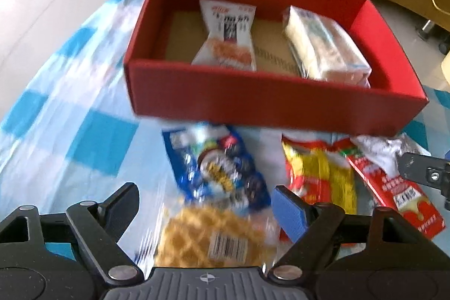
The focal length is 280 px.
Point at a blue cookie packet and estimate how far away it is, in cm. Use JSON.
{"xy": [214, 170], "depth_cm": 22.0}
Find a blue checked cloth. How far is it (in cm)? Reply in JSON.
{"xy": [71, 140], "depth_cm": 23.9}
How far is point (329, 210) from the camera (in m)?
0.09
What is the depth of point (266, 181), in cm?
23.4
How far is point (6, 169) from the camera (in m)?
0.22
